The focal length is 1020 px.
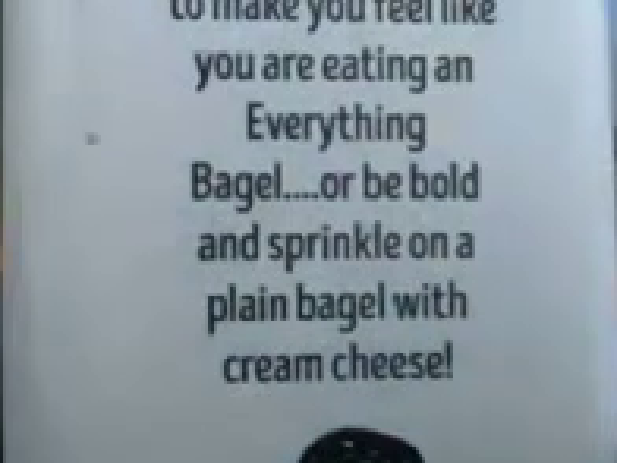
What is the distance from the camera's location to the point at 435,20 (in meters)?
0.072

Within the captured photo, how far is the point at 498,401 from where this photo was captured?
2.88 inches

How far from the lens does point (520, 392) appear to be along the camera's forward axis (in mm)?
73

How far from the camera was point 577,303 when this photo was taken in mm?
74

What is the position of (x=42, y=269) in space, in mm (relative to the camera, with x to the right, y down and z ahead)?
(-18, 3, 67)

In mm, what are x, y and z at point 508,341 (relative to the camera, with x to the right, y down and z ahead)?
(13, 7, 73)

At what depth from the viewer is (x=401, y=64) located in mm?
72

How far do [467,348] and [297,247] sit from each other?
1.4 cm

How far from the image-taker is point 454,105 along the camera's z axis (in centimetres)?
7.3

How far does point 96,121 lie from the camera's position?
0.067 meters

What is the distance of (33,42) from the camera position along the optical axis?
6.7cm

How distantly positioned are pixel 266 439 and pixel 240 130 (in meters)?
0.021

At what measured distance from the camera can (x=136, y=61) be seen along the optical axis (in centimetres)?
6.8

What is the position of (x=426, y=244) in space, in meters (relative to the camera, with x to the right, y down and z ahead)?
(0.008, 0.001, 0.072)
